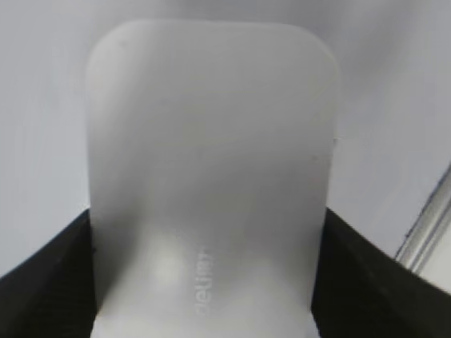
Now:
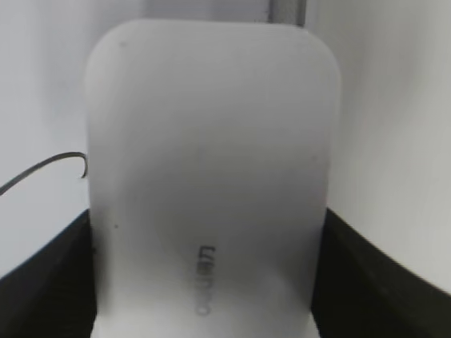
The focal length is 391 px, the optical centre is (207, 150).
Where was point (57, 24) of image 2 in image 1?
[345, 33]
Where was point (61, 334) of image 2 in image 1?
on the gripper
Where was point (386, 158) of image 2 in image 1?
out of view
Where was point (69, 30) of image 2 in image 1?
[352, 40]
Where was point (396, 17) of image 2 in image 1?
out of view
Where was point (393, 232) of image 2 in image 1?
out of view
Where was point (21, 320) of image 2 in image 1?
on the gripper
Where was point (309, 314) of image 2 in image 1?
on the gripper
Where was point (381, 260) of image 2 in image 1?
on the gripper
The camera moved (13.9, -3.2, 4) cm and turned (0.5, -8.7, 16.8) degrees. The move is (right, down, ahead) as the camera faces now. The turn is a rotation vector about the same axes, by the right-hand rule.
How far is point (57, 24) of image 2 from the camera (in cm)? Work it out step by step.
Match in image 1: (345, 33)
Lens distortion: small
With the camera's turn undone = (345, 33) rotated by (-0.5, 8.7, -16.8) degrees = (372, -16)
Shift in x = 372 − 57 = 315 px
Pixels from centre = 372 − 207 = 165 px
Depth = (focal length × move right − pixels from centre × move ahead) ÷ shift = (391 × 13.9 − 165 × 4) ÷ 315 = (5434.9 − 660) ÷ 315 = 4774.9 ÷ 315 = 15.2 cm
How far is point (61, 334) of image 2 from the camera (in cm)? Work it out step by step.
Match in image 1: it moves with the camera, so can't triangulate
Estimated depth ≈ 8.2 cm
